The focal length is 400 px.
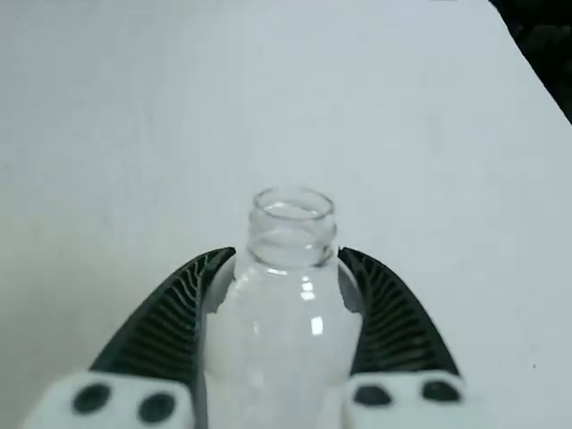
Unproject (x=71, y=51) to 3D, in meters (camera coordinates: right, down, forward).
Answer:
(-0.193, -0.142, 0.350)

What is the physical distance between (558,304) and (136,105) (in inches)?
14.26

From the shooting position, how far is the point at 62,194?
278 millimetres

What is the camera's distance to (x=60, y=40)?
35.5 centimetres

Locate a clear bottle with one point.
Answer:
(286,314)

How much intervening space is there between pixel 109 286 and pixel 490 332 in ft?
0.830

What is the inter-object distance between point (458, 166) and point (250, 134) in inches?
7.26

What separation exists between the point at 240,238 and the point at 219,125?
4.24 inches

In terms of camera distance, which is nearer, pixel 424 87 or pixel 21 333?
pixel 21 333

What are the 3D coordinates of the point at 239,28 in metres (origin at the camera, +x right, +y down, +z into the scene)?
(-0.055, -0.187, 0.404)

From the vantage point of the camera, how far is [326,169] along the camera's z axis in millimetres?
330

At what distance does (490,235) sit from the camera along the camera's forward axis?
1.062ft

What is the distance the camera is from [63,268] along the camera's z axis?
0.822 feet

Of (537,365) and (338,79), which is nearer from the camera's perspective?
(537,365)

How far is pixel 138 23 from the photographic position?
383mm

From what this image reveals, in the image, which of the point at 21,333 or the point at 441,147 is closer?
the point at 21,333

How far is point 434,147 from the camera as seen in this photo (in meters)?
0.366

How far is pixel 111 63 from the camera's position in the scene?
35.0 centimetres
